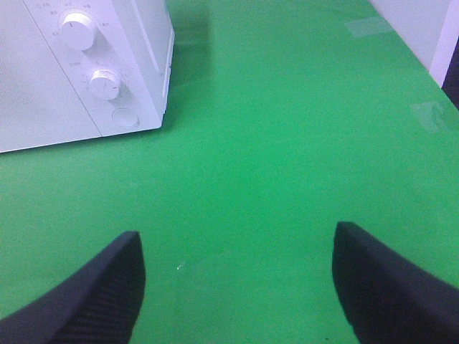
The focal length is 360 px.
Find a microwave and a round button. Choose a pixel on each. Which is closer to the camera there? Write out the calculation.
Microwave: pixel (84, 64), depth ~ 43.9 cm
Round button: pixel (79, 30), depth ~ 39.4 cm
Compare the depths: 39.4 < 43.9
Closer to the camera: round button
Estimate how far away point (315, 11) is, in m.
0.71
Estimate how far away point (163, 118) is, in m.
0.55
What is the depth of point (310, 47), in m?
0.63
